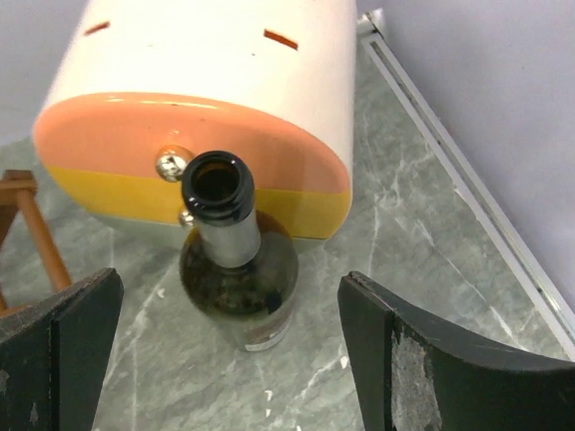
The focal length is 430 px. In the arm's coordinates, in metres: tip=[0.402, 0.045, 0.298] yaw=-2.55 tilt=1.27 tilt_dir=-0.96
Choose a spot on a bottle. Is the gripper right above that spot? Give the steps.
Bottle: pixel (240, 254)
Where the gripper would land: (261, 364)
Error right in the picture: about -0.002 m
Error up in the picture: about 0.030 m
Picture right, in the arm's axes = (cos(yaw), sin(yaw)) = (cos(-2.55), sin(-2.55)) = (-0.830, -0.558)
Picture up, in the arm's axes = (-sin(yaw), cos(yaw)) = (0.558, -0.830)
Move = error right * picture right + error up * picture up = -0.002 * (-0.830, -0.558) + 0.030 * (0.558, -0.830) = (0.018, -0.024) m
New position = tip + move = (0.402, 0.045) + (0.018, -0.024) = (0.420, 0.021) m
Distance to move = sqrt(0.018^2 + (-0.024)^2) = 0.030 m
Lined up (within 0.02 m)? 0.030 >= 0.02, so no
